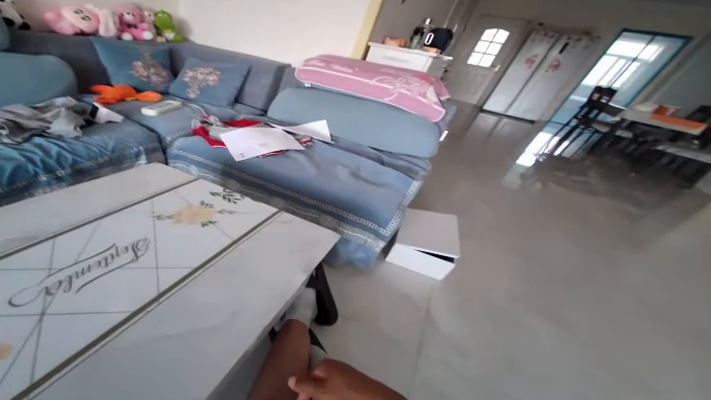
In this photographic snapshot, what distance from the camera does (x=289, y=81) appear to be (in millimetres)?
1537

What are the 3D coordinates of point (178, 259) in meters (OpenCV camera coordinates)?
(-0.328, 0.147, 0.563)

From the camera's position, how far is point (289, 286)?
0.561 metres

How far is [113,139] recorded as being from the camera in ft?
3.269

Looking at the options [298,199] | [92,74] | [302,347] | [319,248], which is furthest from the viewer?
[92,74]

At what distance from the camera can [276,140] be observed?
45.59 inches

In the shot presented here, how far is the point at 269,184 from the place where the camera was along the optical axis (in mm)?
1100

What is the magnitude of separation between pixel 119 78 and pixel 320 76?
0.984 meters

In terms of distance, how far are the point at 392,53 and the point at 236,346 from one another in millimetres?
1734

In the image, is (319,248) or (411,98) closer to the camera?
(319,248)

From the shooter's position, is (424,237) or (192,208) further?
(424,237)

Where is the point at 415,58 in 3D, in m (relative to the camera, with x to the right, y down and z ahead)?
(0.308, -0.961, 1.582)

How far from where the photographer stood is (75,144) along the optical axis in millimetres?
921

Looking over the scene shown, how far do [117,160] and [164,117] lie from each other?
42.6 centimetres

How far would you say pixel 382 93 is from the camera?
4.600ft

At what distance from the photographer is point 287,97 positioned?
1.508 m

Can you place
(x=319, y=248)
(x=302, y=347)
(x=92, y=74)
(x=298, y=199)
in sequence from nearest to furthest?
(x=319, y=248) < (x=302, y=347) < (x=298, y=199) < (x=92, y=74)

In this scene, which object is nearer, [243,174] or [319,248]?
[319,248]

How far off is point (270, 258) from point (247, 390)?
0.375 metres

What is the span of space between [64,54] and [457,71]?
7723 millimetres

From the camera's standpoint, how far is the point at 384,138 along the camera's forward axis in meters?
1.456

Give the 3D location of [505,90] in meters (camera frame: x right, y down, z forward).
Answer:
(2.647, -2.605, 5.845)

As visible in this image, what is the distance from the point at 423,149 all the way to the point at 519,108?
18.215 ft
